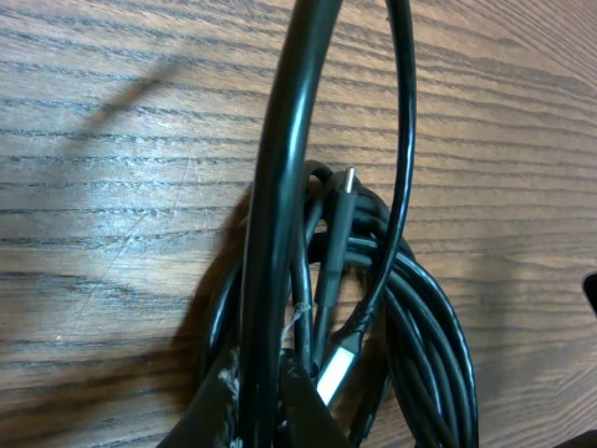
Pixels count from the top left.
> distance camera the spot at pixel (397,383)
About 143 mm
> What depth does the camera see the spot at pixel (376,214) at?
About 135 mm
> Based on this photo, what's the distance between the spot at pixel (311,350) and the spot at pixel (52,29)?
About 108 mm
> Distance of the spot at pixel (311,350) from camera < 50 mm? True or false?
False
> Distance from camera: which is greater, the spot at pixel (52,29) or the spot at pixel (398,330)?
The spot at pixel (398,330)
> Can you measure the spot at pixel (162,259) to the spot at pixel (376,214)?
About 70 mm
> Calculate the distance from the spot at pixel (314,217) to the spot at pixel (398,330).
About 52 mm
